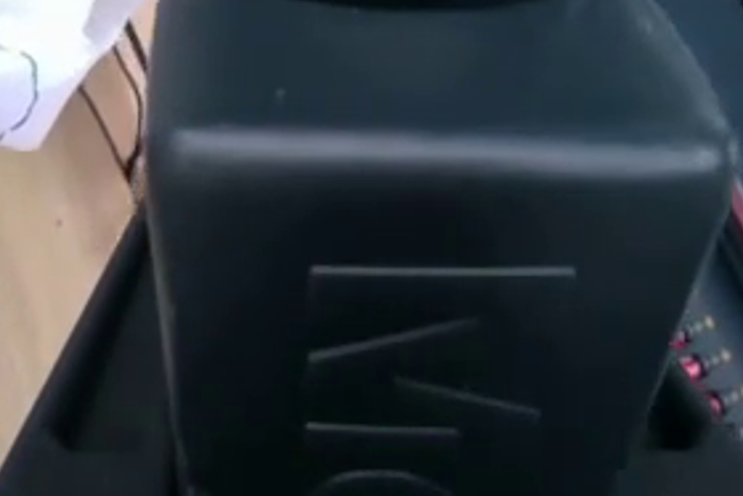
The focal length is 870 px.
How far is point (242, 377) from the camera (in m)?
0.058
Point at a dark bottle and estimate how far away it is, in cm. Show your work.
Location: (441, 147)
Edges: (149, 194), (728, 194)
Apparent size = 728 - 149 = 579 px
Actual size ≈ 3.3 cm
Depth = focal length * actual size / apparent size = 870 * 3.3 / 579 = 5.0 cm
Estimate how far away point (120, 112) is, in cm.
56.9
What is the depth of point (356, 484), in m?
0.064
